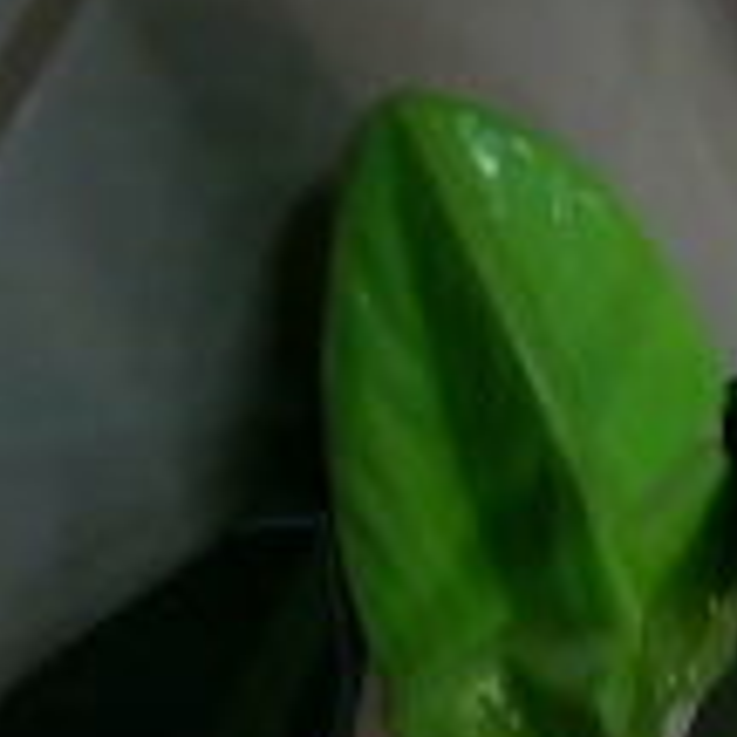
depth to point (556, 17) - 16.2 cm.
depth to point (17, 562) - 13.6 cm.
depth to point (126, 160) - 13.4 cm.
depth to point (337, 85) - 14.6 cm.
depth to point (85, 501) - 13.9 cm.
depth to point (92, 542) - 14.0 cm.
